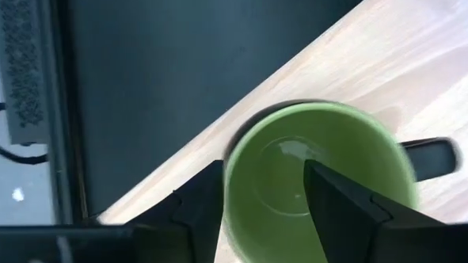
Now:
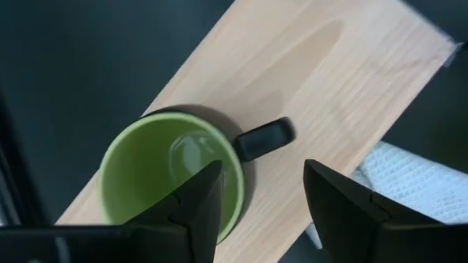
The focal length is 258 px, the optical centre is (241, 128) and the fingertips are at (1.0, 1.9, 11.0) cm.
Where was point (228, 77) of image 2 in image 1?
[339, 83]
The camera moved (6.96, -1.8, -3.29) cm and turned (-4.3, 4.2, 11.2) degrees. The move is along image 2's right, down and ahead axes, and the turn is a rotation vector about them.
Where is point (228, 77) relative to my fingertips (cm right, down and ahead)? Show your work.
In image 1: (339, 83)
Lens distortion: small
Corrected for the turn = (339, 83) rotated by (4.3, -4.2, -11.2) degrees = (307, 48)
Disparity in x = 307 - 228 = 79 px
Pixels from centre = 307 - 241 = 66 px
Depth = (focal length * move right - pixels from centre * move ahead) / disparity = (258 * 6.96 - 66 * (-3.29)) / 79 = (1795.68 - (-217.14)) / 79 = 2012.82 / 79 = 25.5 cm
Right of the camera = (x - centre x) * depth / focal length = (228 - 241) * 25.5 / 258 = -1.3 cm
Down from the camera = (y - centre y) * depth / focal length = (77 - 128) * 25.5 / 258 = -5.0 cm
Offset = (right, down, depth) - fingertips = (-1.3, -5.0, 25.5) - (1.0, 1.9, 11.0) = (-2.3, -6.9, 14.5) cm
Between the fingers? no
